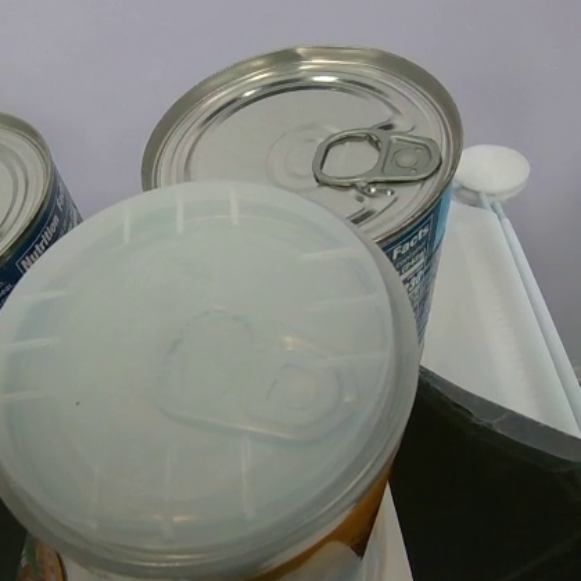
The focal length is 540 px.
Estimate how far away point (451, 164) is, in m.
0.133
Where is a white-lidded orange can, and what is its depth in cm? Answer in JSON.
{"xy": [198, 377], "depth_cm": 7.9}
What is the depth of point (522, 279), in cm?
22.9
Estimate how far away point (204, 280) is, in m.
0.088
